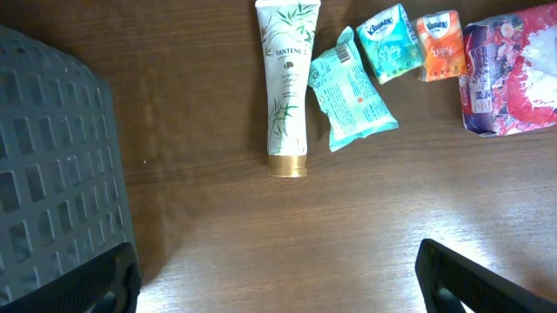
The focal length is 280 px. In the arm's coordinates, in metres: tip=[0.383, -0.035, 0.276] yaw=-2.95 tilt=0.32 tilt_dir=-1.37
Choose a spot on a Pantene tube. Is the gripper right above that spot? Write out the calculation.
Pantene tube: pixel (287, 16)
Going straight down, the gripper lands at: (279, 159)
Offset right in the picture ≈ 0.007 m
Offset up in the picture ≈ 0.165 m
Picture right, in the arm's axes = (cos(yaw), sin(yaw)) = (cos(-2.95), sin(-2.95)) = (-0.982, -0.190)
Picture up, in the arm's axes = (-sin(yaw), cos(yaw)) = (0.190, -0.982)
Move = offset right × picture right + offset up × picture up = 0.007 × (-0.982, -0.190) + 0.165 × (0.190, -0.982) = (0.024, -0.163) m
Goal = tip + move = (0.383, -0.035) + (0.024, -0.163) = (0.407, -0.198) m
Distance to move = √(0.024² + (-0.163)²) = 0.165 m
Lined up (within 0.02 m)? 0.165 ≥ 0.02, so no
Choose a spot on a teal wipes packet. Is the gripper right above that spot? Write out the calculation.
Teal wipes packet: pixel (352, 105)
Going straight down, the gripper lands at: (279, 159)
Offset right in the picture ≈ 0.085 m
Offset up in the picture ≈ 0.063 m
Picture right, in the arm's axes = (cos(yaw), sin(yaw)) = (cos(-2.95), sin(-2.95)) = (-0.982, -0.190)
Picture up, in the arm's axes = (-sin(yaw), cos(yaw)) = (0.190, -0.982)
Move = offset right × picture right + offset up × picture up = 0.085 × (-0.982, -0.190) + 0.063 × (0.190, -0.982) = (-0.072, -0.078) m
Goal = tip + move = (0.383, -0.035) + (-0.072, -0.078) = (0.311, -0.113) m
Distance to move = √((-0.072)² + (-0.078)²) = 0.106 m
Lined up (within 0.02 m)? 0.106 ≥ 0.02, so no
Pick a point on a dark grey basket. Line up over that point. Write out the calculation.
Dark grey basket: pixel (64, 209)
Going straight down, the gripper lands at: (279, 159)
Offset right in the picture ≈ -0.185 m
Offset up in the picture ≈ -0.033 m
Picture right, in the arm's axes = (cos(yaw), sin(yaw)) = (cos(-2.95), sin(-2.95)) = (-0.982, -0.190)
Picture up, in the arm's axes = (-sin(yaw), cos(yaw)) = (0.190, -0.982)
Move = offset right × picture right + offset up × picture up = -0.185 × (-0.982, -0.190) + (-0.033) × (0.190, -0.982) = (0.175, 0.068) m
Goal = tip + move = (0.383, -0.035) + (0.175, 0.068) = (0.558, 0.033) m
Distance to move = √(0.175² + 0.068²) = 0.188 m
Lined up to begin with (within 0.02 m)? 0.188 ≥ 0.02, so no
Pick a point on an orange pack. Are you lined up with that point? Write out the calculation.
Orange pack: pixel (438, 26)
Going straight down, the gripper lands at: (279, 159)
Offset right in the picture ≈ 0.184 m
Offset up in the picture ≈ 0.157 m
Picture right, in the arm's axes = (cos(yaw), sin(yaw)) = (cos(-2.95), sin(-2.95)) = (-0.982, -0.190)
Picture up, in the arm's axes = (-sin(yaw), cos(yaw)) = (0.190, -0.982)
Move = offset right × picture right + offset up × picture up = 0.184 × (-0.982, -0.190) + 0.157 × (0.190, -0.982) = (-0.151, -0.189) m
Goal = tip + move = (0.383, -0.035) + (-0.151, -0.189) = (0.232, -0.224) m
Distance to move = √((-0.151)² + (-0.189)²) = 0.242 m
Lined up (within 0.02 m)? 0.242 ≥ 0.02, so no
